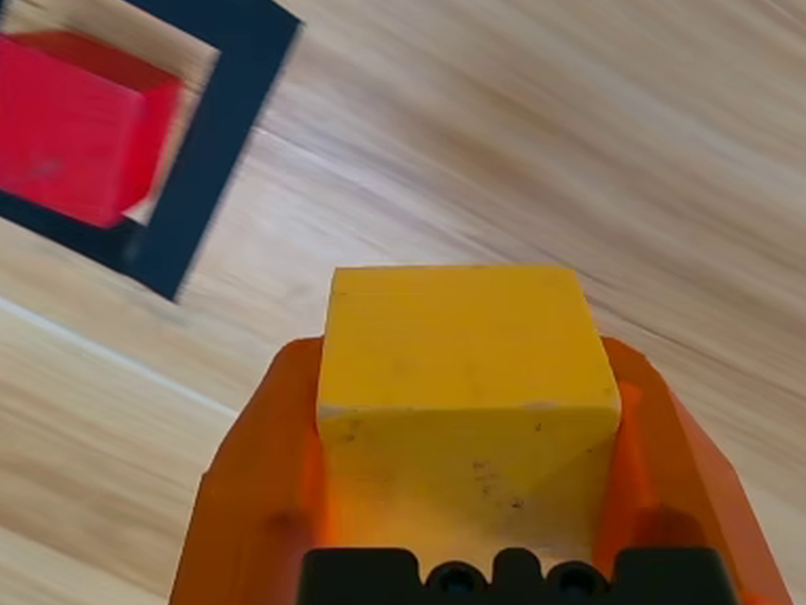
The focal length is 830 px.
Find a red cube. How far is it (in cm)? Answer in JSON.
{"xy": [75, 124], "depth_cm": 22.0}
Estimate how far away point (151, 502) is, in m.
0.312
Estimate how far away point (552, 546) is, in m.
0.130
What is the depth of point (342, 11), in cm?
24.5
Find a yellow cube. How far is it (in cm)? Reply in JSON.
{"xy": [467, 383], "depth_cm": 11.6}
